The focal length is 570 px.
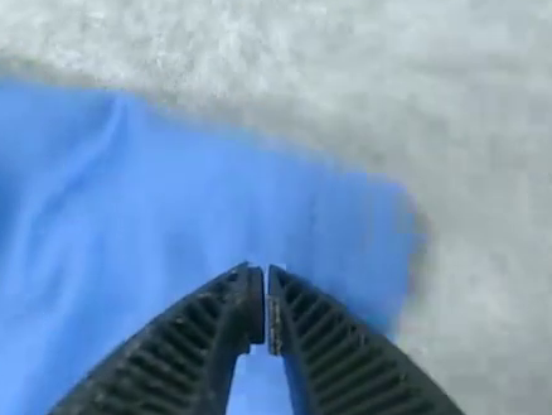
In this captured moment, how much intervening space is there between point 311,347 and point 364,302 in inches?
2.76

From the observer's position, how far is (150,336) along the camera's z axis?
106 mm

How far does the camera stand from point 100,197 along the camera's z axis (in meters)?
0.159

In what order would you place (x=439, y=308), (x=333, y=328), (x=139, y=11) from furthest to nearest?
1. (x=439, y=308)
2. (x=139, y=11)
3. (x=333, y=328)

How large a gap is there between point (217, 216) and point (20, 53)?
0.219 feet

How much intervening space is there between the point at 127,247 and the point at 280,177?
0.154ft

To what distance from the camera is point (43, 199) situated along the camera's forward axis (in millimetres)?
158

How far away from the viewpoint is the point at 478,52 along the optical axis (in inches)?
6.31

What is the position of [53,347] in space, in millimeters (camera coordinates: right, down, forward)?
(-63, 40, 166)

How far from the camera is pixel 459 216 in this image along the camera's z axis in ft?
0.560

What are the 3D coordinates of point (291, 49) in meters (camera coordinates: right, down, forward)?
(0.004, -0.043, 0.156)

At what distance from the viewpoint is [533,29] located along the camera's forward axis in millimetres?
160

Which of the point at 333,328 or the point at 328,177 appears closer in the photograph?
the point at 333,328

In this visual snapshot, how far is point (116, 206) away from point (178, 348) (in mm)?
66

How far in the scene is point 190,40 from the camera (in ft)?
0.508

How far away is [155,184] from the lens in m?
0.159

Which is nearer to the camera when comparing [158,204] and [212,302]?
[212,302]

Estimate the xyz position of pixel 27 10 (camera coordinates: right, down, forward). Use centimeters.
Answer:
(-6.4, -5.1, 15.2)

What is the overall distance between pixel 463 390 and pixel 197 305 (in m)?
0.109

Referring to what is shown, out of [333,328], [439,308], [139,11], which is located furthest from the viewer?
[439,308]

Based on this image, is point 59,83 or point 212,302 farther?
point 59,83

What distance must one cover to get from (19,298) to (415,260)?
4.50 inches

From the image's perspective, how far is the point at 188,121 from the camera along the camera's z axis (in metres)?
0.160
